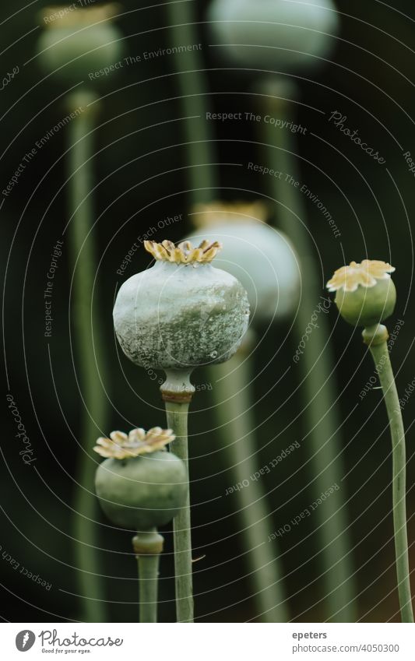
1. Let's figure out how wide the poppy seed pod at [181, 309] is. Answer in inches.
around 1.5 inches
